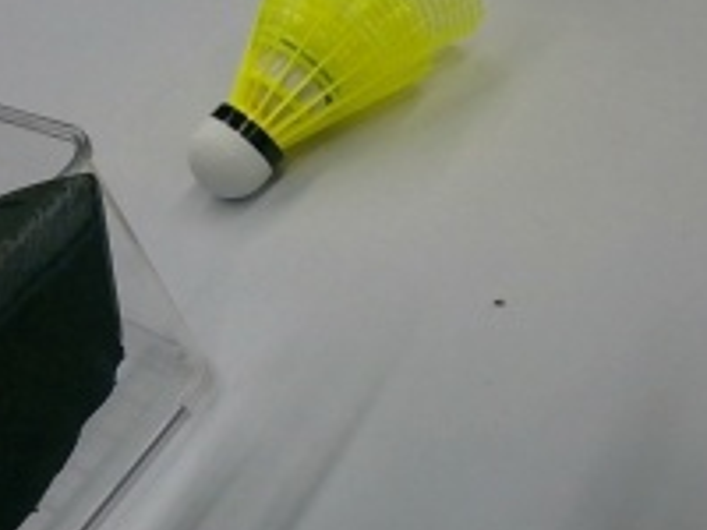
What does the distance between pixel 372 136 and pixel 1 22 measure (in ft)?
0.768

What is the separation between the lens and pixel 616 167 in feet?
0.737

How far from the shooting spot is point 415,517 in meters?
0.167

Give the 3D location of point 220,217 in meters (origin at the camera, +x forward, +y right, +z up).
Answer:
(0.250, -0.042, 0.016)

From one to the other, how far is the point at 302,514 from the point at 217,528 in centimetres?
2.0

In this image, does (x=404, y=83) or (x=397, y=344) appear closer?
(x=397, y=344)

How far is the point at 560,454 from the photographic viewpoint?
0.168 metres

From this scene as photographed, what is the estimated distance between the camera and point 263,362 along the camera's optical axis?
0.674ft

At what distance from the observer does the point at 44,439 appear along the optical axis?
0.082 meters

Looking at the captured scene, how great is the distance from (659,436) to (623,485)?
0.015 metres

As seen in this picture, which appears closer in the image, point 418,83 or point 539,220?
point 539,220

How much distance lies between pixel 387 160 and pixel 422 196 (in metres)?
0.023

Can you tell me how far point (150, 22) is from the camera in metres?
0.355

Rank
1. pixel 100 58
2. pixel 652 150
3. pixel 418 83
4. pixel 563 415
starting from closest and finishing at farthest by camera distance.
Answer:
pixel 563 415, pixel 652 150, pixel 418 83, pixel 100 58

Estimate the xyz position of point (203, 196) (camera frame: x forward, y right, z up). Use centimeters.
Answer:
(25.9, -4.9, 2.3)

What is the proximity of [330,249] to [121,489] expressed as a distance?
0.282 ft

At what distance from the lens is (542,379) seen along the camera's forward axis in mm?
182

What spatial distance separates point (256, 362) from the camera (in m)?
0.206

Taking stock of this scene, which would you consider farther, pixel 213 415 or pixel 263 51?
pixel 263 51

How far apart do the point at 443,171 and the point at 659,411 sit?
0.103m

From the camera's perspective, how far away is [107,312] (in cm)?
9.5

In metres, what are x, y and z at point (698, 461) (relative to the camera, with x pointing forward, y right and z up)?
(0.160, 0.073, -0.042)

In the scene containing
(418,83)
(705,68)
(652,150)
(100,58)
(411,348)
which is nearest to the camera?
(411,348)
